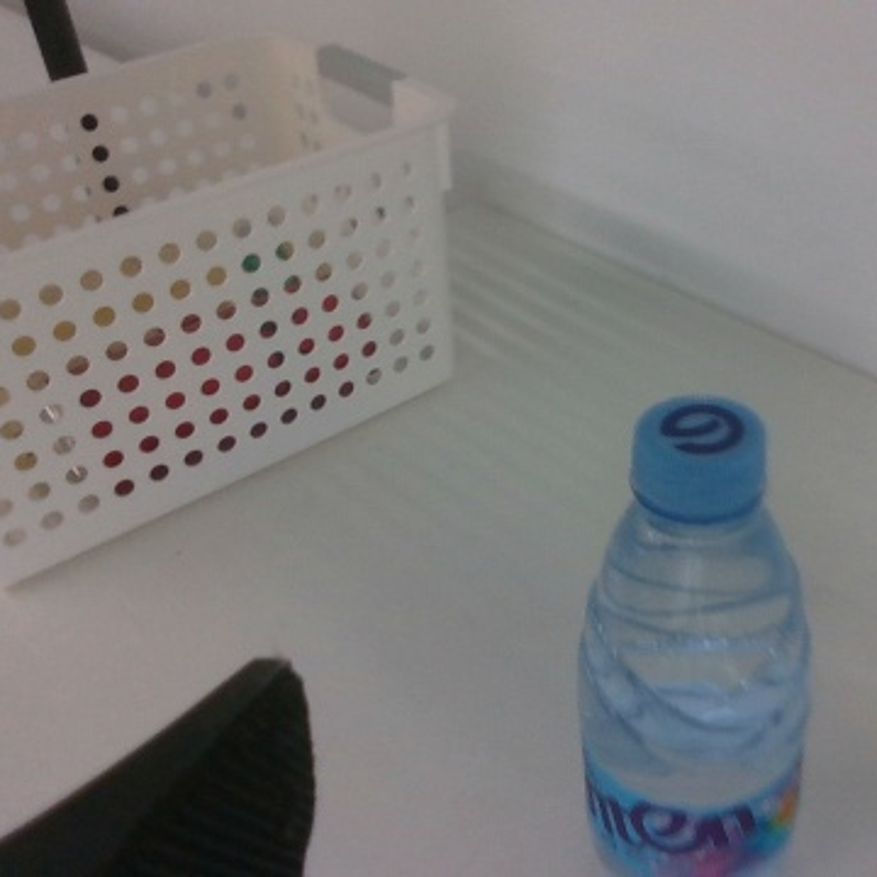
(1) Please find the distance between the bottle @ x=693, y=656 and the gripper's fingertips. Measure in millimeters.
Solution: approximately 157 mm
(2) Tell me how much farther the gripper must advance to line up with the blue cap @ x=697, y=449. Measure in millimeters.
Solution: approximately 133 mm
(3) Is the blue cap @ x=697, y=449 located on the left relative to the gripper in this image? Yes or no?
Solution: no
